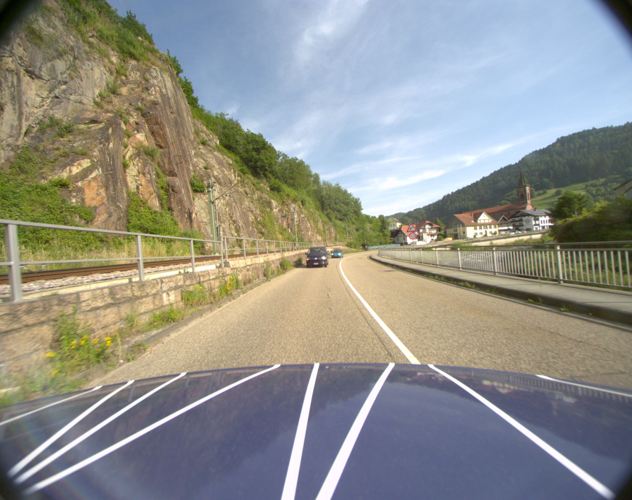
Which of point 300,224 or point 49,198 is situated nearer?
point 49,198

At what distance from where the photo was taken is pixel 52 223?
35.8 feet

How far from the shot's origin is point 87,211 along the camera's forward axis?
12.8 meters

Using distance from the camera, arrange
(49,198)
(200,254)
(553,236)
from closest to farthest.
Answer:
(49,198) < (200,254) < (553,236)

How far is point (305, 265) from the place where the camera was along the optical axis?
24.8 m

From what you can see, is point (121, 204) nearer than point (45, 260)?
No

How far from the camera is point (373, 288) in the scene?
858cm

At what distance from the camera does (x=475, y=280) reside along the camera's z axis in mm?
8262

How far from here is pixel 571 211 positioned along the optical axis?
147 ft

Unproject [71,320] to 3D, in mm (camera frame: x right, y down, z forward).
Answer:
(-3642, 1011, 3283)

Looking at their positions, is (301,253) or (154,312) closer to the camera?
(154,312)

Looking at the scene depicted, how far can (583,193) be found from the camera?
4486 cm

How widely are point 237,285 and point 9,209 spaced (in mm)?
11247

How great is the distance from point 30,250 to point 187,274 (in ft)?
28.3

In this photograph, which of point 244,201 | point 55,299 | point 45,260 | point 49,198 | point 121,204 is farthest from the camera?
point 244,201

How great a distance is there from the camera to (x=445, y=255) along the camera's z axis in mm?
12650

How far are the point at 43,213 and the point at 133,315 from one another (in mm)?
12631

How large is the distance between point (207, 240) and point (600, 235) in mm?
54442

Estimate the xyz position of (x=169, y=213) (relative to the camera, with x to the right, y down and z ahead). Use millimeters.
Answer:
(-13346, -3462, 19980)

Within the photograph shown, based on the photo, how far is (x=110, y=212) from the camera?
14283 millimetres

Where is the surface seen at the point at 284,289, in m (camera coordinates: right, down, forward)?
(-1.46, 1.64, 9.87)

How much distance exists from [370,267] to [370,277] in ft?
20.0

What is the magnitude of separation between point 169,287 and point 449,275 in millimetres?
10462
